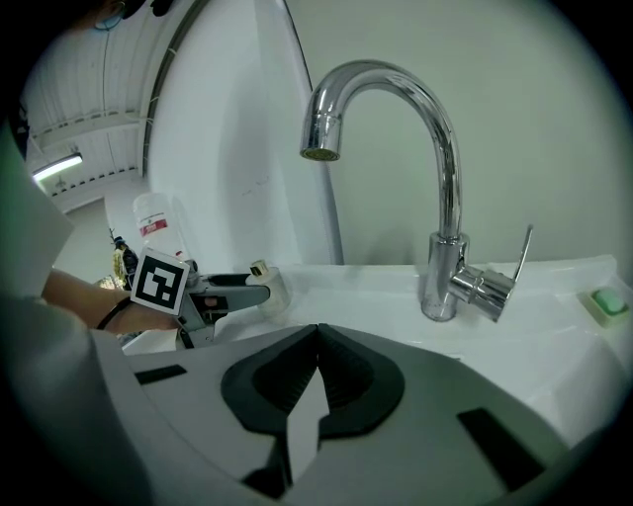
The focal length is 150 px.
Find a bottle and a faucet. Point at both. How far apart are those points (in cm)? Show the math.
Bottle: pixel (267, 277), depth: about 25.2 cm
Faucet: pixel (453, 280), depth: about 12.7 cm
Gap in the image plane: about 23.5 cm
Depth gap = 25.2 - 12.7 = 12.5 cm
Total distance = sqrt(gap in the image plane^2 + depth gap^2) = sqrt(23.5^2 + 12.5^2) = 26.6 cm
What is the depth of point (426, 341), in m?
0.143
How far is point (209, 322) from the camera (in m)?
0.185
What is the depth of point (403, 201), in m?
0.302
